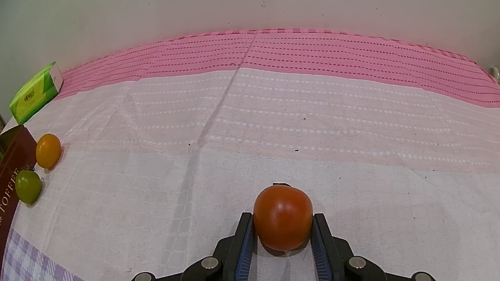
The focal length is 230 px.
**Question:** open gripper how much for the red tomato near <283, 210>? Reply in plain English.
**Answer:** Approximately 29 mm.

